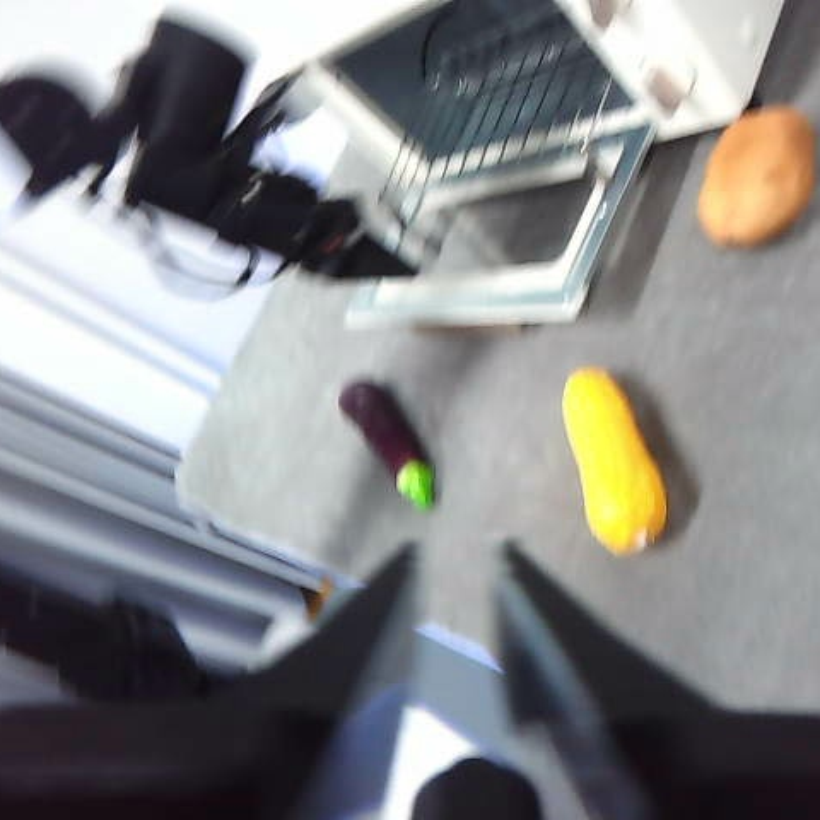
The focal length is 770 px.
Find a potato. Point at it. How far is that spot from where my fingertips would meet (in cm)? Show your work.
Where the fingertips would meet: at (465, 555), depth ≈ 13.4 cm
Potato: at (755, 176), depth ≈ 45.9 cm
Forward = object depth − fingertip depth = 45.9 − 13.4 = 32.5 cm
Right of the fingertips ≈ 17.2 cm
Down from the fingertips ≈ -16.3 cm
Straight-line distance = √(forward² + right² + down²) = √(32.5² + 17.2² + (-16.3)²) = 40.2 cm
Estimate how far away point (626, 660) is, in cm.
9.0
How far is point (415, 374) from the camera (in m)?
0.70
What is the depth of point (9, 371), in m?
1.46
